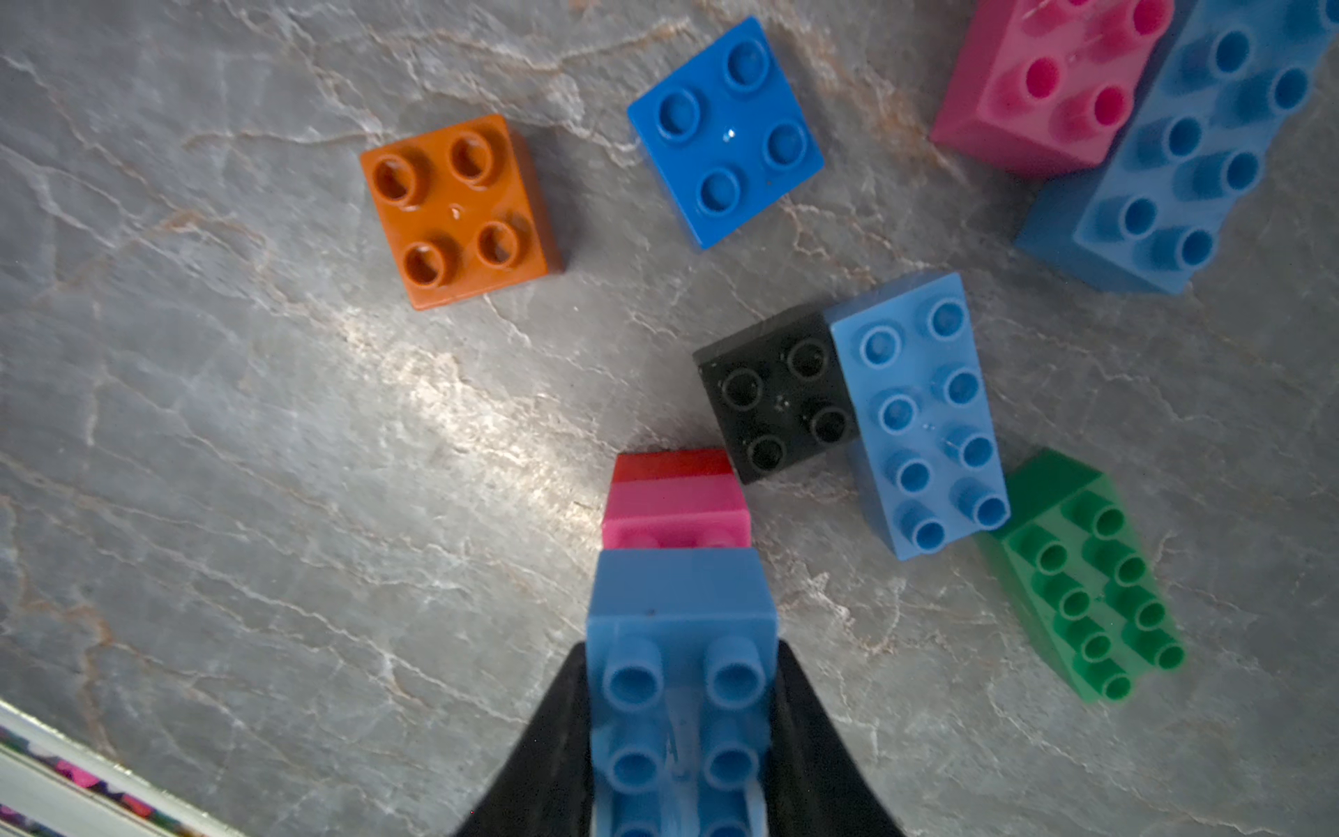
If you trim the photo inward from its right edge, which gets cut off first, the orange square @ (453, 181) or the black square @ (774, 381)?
the black square
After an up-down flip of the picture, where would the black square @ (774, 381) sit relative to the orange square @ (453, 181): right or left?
right
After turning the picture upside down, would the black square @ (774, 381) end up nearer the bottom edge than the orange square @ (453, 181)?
no
